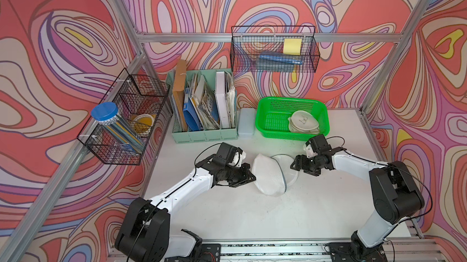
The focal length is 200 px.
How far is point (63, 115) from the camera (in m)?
0.58
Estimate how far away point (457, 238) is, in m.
0.69
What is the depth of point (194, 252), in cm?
65.2
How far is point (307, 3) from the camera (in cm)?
83.6
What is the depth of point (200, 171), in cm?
58.8
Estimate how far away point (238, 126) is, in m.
1.11
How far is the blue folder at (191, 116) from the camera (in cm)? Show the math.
Physical span ≈ 16.0 cm
Edges: (185, 101), (197, 130)
Span in the image = √((197 − 185)² + (130 − 101)²) = 31 px
Distance = focal length × physical span ÷ span in the image = 200 × 16.0 ÷ 31 = 103.2 cm
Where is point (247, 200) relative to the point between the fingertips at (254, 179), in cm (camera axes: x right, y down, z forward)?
-3.2, 10.4, 5.5
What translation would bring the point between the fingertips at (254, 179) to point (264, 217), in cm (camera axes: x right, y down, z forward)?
4.1, 15.7, 0.7
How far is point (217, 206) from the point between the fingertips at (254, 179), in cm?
20.5
